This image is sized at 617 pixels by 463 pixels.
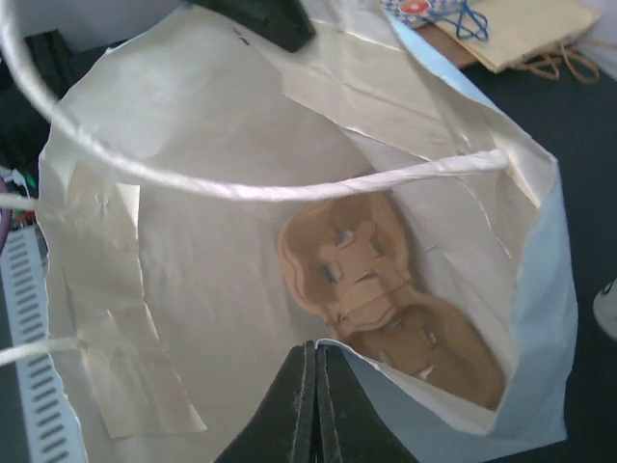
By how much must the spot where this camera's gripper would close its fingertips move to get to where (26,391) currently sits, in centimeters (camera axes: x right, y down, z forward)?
(-25.1, 10.8, 23.8)

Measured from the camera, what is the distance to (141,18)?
2.067 feet

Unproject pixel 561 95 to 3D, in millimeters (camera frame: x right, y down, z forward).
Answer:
(370, -197, 536)

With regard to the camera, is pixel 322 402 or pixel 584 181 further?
pixel 584 181

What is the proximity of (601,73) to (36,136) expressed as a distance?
74.3 centimetres

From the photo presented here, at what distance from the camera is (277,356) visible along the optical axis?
0.347 m

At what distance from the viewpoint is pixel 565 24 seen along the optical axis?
22.37 inches

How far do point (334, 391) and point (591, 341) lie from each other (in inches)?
16.02

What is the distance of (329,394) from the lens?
6.9 cm

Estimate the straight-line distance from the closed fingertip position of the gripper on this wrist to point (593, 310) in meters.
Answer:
0.407

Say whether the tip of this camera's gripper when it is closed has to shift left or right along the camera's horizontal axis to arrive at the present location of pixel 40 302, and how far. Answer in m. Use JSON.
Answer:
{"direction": "left", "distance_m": 0.266}

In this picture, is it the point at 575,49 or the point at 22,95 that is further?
the point at 575,49

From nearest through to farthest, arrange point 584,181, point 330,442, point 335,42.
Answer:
point 330,442
point 335,42
point 584,181

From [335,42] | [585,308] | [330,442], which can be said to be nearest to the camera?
[330,442]

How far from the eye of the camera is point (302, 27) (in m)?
0.135

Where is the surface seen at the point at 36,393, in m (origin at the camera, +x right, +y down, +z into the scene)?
(-0.239, 0.143, 0.332)

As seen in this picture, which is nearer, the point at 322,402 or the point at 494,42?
the point at 322,402

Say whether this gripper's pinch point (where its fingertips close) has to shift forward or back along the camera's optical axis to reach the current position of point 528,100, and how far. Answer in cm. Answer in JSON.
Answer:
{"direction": "forward", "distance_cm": 43.5}

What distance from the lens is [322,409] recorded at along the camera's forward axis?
0.065 m

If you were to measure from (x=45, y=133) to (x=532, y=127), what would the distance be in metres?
0.576

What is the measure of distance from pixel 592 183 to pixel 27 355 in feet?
2.099

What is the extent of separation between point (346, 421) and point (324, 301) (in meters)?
0.259

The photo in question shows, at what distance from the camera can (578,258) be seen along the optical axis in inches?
16.01

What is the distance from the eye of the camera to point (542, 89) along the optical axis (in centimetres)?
54.2

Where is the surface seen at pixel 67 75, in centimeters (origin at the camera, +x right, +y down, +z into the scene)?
(-33.5, -22.2, 52.7)

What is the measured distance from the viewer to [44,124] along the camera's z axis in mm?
352

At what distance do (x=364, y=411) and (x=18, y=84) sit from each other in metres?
0.403
